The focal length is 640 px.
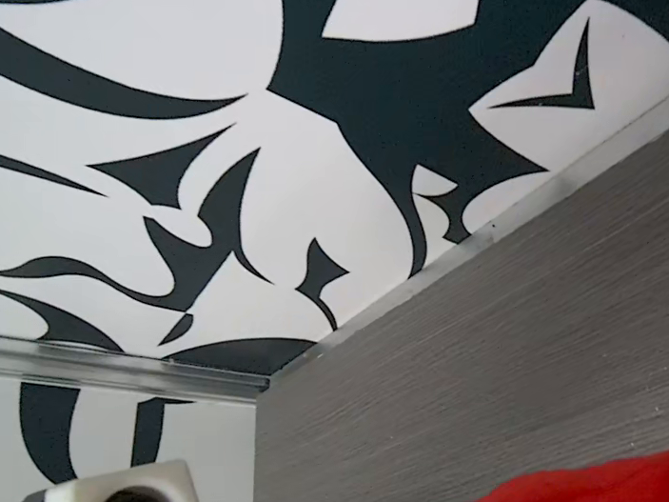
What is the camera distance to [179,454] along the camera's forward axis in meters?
0.822

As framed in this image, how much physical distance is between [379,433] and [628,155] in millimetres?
308

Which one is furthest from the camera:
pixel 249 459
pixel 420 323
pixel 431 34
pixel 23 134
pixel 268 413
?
pixel 249 459

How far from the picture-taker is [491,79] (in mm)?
391

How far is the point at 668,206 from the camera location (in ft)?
1.093

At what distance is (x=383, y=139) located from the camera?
452 millimetres

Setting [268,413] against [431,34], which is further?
[268,413]

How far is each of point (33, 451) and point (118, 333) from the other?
0.144m

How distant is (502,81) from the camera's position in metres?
0.392

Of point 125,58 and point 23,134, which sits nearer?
point 125,58

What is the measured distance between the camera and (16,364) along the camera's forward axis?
77.6 centimetres

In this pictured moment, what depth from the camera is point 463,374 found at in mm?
469

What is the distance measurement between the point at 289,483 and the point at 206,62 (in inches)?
17.07

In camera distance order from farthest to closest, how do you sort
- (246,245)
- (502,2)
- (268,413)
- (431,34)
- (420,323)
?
(268,413), (246,245), (420,323), (431,34), (502,2)

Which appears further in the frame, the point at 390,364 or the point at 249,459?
the point at 249,459

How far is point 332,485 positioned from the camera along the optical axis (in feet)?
2.016

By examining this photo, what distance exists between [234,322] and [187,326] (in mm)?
47

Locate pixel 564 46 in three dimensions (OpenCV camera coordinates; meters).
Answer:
(0.132, -0.111, 0.362)

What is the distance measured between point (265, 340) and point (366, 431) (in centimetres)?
21.6

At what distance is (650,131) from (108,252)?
1.467ft

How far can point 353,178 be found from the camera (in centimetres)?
49.1

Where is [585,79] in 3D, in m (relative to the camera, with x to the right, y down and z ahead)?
(0.152, -0.099, 0.378)

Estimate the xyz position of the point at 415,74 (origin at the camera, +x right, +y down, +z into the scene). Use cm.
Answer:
(5.1, -9.7, 39.8)
